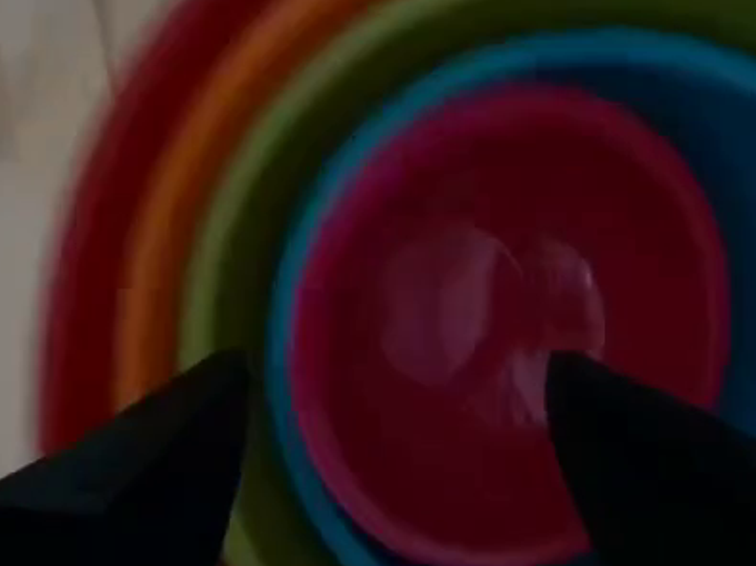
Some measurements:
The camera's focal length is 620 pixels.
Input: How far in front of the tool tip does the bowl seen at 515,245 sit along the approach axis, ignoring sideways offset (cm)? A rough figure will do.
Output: About 5 cm along the axis.
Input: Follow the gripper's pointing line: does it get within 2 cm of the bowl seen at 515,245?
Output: no
